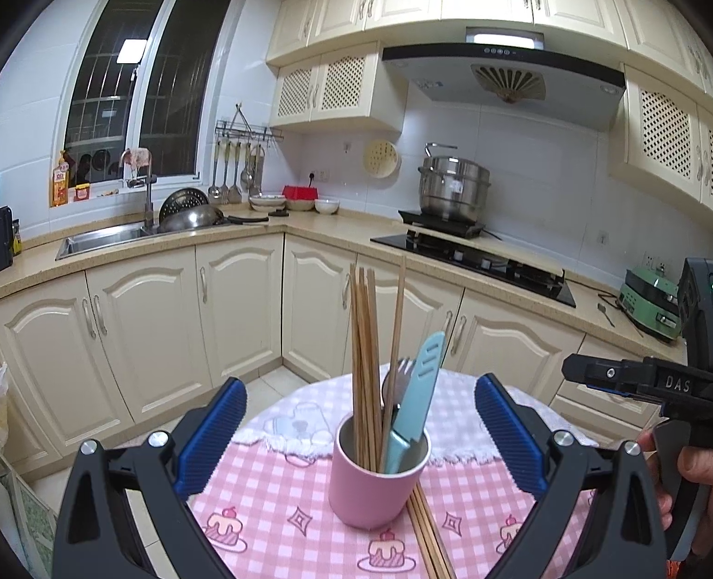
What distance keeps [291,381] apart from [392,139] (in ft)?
4.667

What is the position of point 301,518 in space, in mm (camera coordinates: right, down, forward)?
(-56, 227, 211)

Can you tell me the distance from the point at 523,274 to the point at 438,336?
872 millimetres

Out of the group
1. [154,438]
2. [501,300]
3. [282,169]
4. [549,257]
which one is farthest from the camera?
[282,169]

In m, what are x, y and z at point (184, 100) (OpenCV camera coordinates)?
(-0.955, -1.060, 1.107)

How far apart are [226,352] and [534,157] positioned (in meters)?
1.672

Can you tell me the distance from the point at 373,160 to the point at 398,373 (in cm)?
147.4

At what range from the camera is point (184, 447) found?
65 millimetres

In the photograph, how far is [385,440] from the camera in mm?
226

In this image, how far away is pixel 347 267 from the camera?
1073 millimetres

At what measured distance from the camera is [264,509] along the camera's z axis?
213 mm

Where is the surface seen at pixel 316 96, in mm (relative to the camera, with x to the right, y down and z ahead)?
(-220, -1043, 1271)

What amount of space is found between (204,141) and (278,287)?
3.194 ft

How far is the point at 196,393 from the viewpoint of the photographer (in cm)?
106.5

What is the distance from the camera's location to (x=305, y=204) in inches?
66.13

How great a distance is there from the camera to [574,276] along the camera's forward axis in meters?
1.021

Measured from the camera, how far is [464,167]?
937 mm

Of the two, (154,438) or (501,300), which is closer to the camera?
(154,438)

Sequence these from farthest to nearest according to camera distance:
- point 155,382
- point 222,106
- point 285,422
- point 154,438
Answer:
point 222,106
point 155,382
point 285,422
point 154,438

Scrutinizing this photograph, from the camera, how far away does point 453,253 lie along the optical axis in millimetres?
936

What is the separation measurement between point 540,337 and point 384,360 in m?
0.579

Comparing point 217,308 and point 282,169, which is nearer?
point 217,308

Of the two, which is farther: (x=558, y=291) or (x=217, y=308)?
(x=217, y=308)
